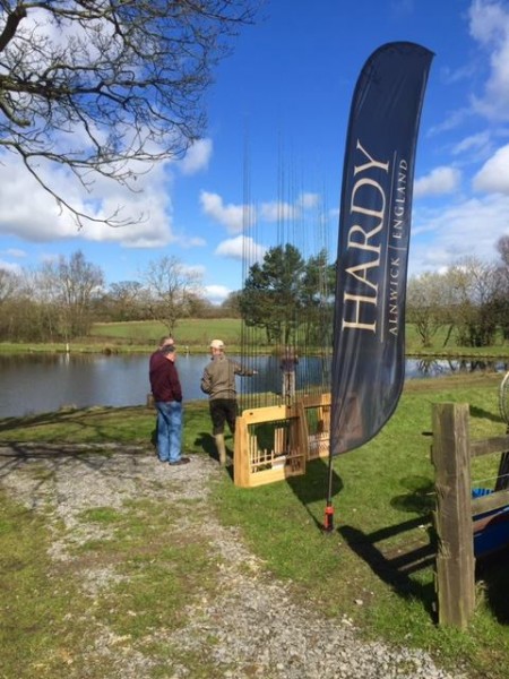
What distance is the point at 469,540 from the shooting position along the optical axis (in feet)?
12.5

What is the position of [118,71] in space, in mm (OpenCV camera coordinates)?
(-2419, -4748, 9273)

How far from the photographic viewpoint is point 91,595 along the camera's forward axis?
4.38m

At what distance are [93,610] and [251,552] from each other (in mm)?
1678

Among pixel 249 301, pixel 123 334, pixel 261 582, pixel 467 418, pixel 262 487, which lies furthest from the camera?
pixel 123 334

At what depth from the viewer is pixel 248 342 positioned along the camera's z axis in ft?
30.6

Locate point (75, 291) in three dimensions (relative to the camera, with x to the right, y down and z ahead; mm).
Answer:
(-24341, -6527, 70938)

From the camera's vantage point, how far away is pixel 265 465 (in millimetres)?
7805

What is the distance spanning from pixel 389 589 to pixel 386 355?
7.17 ft

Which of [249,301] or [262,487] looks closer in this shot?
[262,487]

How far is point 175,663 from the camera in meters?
3.50

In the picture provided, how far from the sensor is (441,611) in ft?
12.6

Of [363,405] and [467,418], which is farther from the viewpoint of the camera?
[363,405]

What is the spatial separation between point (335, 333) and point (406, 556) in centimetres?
231

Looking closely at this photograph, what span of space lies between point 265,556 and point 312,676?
5.96 feet

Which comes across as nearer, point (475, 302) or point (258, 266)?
point (258, 266)

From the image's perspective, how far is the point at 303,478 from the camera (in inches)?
308

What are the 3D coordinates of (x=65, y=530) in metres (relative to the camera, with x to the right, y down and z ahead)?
(-2.10, 2.11, 5.80)

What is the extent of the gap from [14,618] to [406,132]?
18.6 feet

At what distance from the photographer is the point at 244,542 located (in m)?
5.50

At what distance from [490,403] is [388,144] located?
38.4ft

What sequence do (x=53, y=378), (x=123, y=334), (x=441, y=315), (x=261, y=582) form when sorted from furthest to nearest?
(x=123, y=334)
(x=441, y=315)
(x=53, y=378)
(x=261, y=582)

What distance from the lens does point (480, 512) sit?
159 inches
